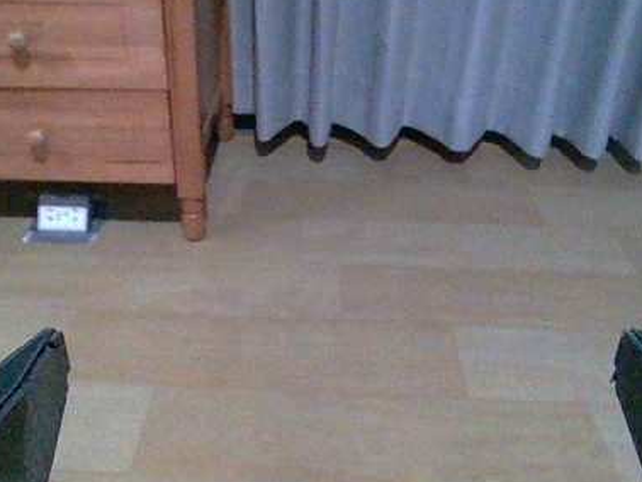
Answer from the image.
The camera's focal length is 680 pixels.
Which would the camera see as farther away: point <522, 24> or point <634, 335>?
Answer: In this photo, of point <522, 24> and point <634, 335>, the more distant one is point <522, 24>.
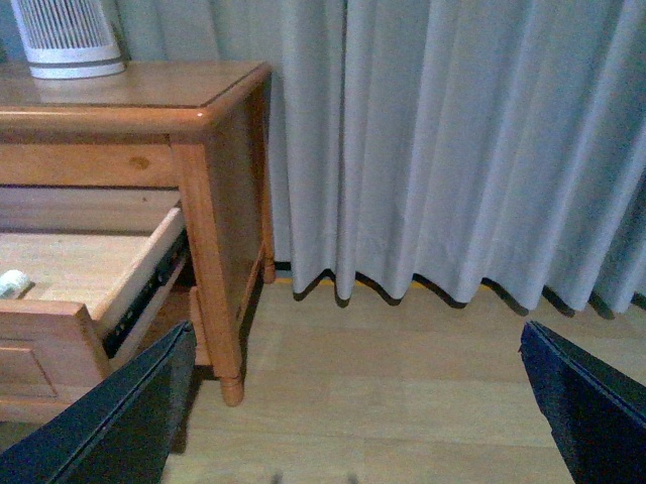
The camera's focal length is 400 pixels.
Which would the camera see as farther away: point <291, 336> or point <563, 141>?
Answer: In this photo, of point <291, 336> and point <563, 141>, the more distant one is point <291, 336>.
